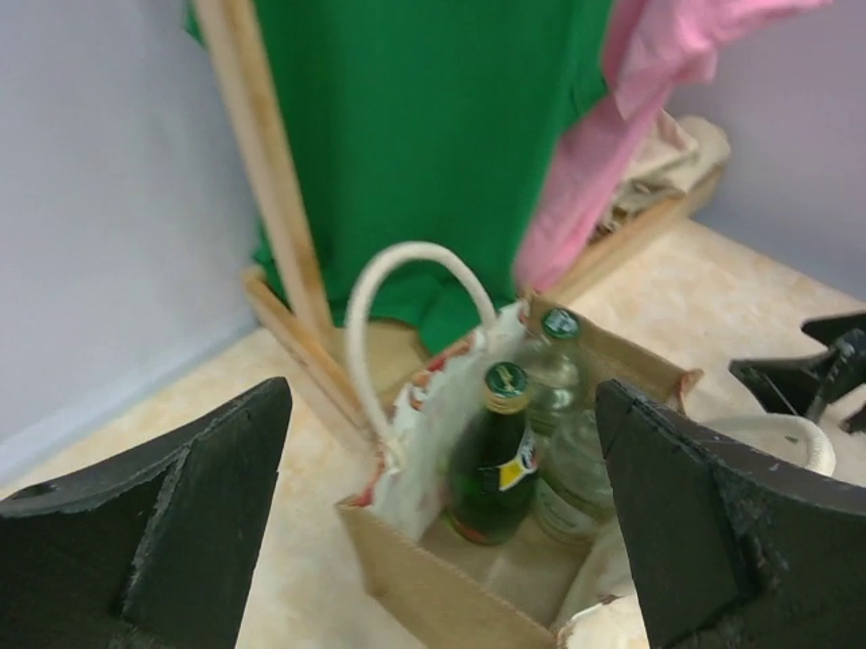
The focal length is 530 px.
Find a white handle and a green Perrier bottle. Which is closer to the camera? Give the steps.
White handle: at (393, 257), depth ≈ 28.3 cm
Green Perrier bottle: at (494, 463), depth ≈ 33.2 cm
Compare the depths: 28.3 < 33.2
Closer to the camera: white handle
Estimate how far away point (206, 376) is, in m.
0.529
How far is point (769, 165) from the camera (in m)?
0.642
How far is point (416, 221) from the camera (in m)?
0.479
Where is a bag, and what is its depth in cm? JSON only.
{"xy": [458, 594], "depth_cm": 27.5}
